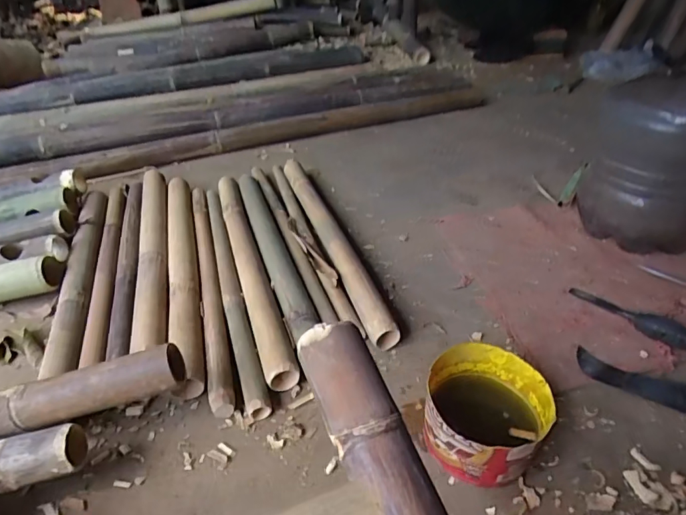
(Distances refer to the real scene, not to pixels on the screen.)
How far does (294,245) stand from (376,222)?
198 millimetres

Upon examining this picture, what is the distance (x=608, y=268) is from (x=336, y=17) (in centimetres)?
126.5

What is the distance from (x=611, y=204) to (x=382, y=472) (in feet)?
2.391

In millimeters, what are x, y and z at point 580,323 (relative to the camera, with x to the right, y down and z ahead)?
(387, 107, 761)

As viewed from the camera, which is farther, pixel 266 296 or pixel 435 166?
pixel 435 166

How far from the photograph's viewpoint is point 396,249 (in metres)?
0.942

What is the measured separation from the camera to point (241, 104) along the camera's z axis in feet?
4.568

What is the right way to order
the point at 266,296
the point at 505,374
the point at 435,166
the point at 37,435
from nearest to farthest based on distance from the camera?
the point at 37,435 < the point at 505,374 < the point at 266,296 < the point at 435,166

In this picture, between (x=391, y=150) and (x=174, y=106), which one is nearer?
(x=391, y=150)

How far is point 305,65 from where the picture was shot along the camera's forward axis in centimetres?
155.6

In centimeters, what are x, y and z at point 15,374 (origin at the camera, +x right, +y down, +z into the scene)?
(-51.6, 18.5, 73.6)

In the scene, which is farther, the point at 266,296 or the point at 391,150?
the point at 391,150

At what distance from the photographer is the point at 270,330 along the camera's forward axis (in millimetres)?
742

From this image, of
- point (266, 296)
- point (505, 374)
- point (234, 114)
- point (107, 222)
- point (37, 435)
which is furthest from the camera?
point (234, 114)

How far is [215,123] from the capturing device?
1.403m

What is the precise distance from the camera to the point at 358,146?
4.051 ft

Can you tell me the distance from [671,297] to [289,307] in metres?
0.636

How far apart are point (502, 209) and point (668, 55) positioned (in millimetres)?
948

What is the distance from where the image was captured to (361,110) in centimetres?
134.1

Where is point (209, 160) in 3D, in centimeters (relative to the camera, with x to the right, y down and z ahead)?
(-36.4, -26.4, 127.7)

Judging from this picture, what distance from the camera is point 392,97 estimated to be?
1354 millimetres

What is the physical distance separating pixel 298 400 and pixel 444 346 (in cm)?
24.5

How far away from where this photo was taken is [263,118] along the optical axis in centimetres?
135.3
